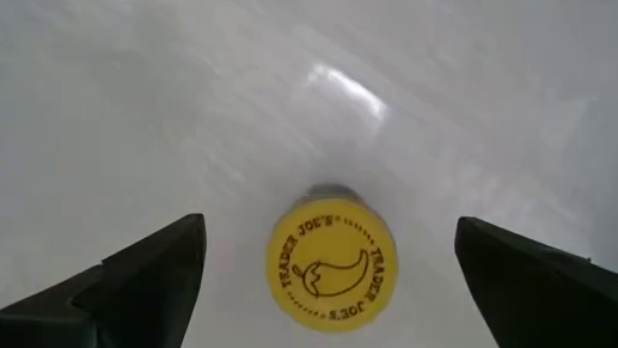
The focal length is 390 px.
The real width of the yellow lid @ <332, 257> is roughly 4.5 centimetres.
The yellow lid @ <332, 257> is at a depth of 13.2 centimetres.
